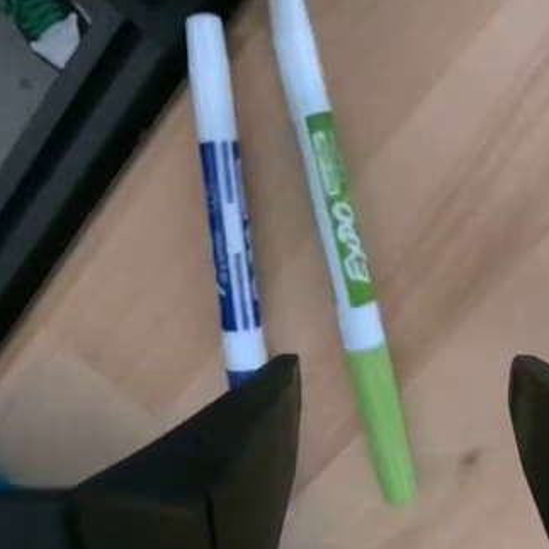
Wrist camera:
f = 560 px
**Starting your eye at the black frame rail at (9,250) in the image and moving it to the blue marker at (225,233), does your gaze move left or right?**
Right

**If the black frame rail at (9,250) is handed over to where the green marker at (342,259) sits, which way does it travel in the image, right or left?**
Right

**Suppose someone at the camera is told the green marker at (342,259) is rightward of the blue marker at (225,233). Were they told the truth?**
Yes

